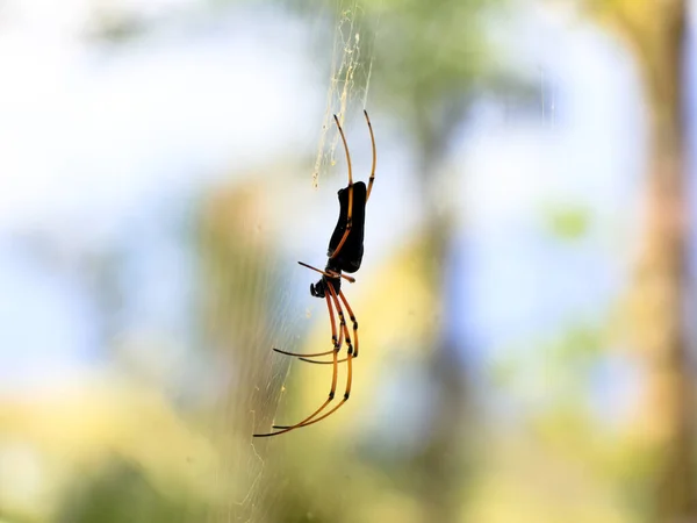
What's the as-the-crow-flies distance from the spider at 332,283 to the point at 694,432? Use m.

0.173 m

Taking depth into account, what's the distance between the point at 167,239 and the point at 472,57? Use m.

0.155 m

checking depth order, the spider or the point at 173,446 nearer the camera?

the spider

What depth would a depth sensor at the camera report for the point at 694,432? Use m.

0.403 m

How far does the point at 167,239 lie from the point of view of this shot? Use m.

0.434 m

